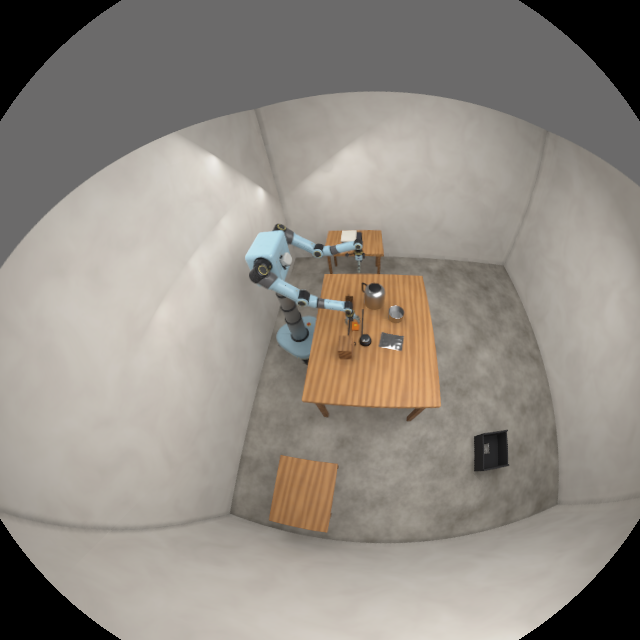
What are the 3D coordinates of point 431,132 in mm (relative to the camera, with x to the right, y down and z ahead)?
(1226, -2061, 1676)

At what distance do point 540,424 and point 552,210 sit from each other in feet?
8.229

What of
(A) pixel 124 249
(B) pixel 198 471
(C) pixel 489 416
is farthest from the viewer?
(C) pixel 489 416

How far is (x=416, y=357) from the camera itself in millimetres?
1537

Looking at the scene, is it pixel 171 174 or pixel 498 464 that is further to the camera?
pixel 498 464

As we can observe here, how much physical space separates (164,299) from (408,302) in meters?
1.821

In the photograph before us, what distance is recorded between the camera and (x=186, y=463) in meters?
1.180

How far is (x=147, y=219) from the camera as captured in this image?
0.912 metres

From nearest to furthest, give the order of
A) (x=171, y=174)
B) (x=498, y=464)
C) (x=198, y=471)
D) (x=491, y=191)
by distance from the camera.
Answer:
1. (x=171, y=174)
2. (x=198, y=471)
3. (x=498, y=464)
4. (x=491, y=191)

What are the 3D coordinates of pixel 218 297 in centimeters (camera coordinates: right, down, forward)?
(-80.5, -17.9, 167.4)

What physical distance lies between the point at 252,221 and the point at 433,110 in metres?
2.345

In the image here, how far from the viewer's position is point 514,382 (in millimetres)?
1840

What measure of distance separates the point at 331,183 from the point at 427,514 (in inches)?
145.63

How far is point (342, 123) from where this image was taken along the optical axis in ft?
5.937

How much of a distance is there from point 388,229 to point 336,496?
3.218 m

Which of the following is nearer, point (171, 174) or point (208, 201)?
point (171, 174)

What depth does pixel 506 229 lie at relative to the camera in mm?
2353

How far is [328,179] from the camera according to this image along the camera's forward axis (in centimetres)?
242.7

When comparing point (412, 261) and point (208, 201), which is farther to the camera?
point (412, 261)

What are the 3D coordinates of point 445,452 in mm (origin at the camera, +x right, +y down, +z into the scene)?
(1174, 1240, 1645)

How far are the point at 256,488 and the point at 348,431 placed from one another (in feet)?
3.526

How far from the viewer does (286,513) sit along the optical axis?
1214 mm

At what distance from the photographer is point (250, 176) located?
193.9 centimetres
